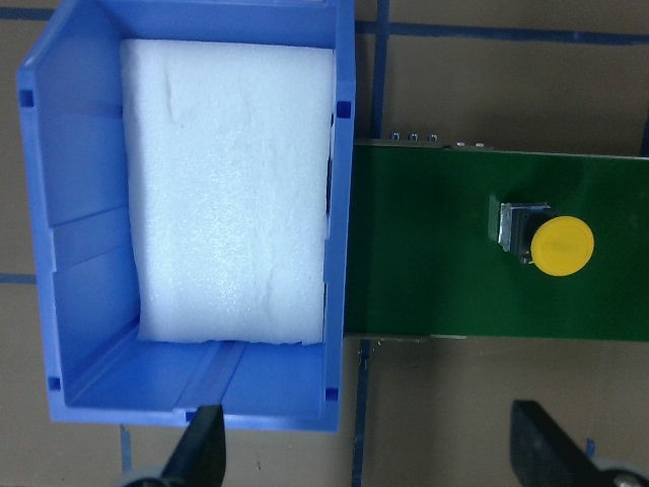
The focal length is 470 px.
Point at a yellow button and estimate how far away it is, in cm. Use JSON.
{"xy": [564, 240], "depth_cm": 29.7}
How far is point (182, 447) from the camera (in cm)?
11.9
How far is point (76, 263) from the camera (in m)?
0.329
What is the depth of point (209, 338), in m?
0.423
